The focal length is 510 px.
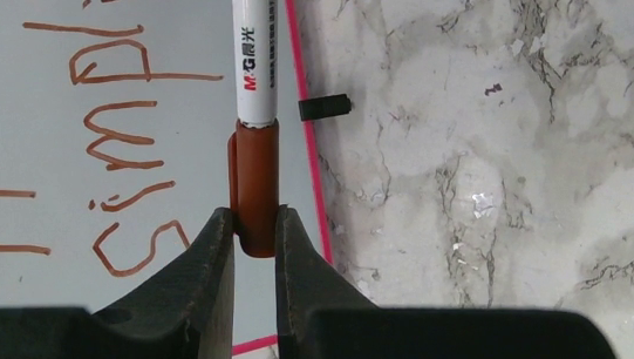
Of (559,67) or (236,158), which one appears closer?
(236,158)

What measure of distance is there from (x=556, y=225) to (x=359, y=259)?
12.0cm

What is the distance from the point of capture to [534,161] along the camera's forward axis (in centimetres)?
28.7

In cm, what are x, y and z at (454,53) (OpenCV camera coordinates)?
(8.0, -7.4, 29.9)

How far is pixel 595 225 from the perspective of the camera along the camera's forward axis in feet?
0.909

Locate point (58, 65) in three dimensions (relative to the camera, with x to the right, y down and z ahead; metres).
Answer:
(-0.139, -0.061, 0.261)

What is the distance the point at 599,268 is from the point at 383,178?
12.6cm

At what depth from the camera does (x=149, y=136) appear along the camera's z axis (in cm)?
27.8

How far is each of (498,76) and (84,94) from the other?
230mm

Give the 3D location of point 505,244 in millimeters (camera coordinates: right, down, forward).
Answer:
(107, 37, 299)

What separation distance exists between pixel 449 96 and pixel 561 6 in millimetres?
74

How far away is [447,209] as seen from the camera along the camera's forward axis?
12.30 inches

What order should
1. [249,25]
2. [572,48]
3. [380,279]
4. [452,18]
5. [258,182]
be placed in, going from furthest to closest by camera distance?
[380,279] > [452,18] > [572,48] > [258,182] > [249,25]

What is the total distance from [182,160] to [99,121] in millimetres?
50

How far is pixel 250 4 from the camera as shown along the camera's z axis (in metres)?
0.105

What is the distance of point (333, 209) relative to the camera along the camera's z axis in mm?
348

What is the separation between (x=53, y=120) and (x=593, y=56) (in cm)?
28.4

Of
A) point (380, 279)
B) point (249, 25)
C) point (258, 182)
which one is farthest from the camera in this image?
point (380, 279)

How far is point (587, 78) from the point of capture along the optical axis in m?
0.270

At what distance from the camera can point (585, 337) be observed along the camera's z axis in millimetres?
35

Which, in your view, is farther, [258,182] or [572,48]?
[572,48]

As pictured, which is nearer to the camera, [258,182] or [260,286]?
[258,182]

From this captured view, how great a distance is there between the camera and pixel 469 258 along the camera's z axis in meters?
0.309
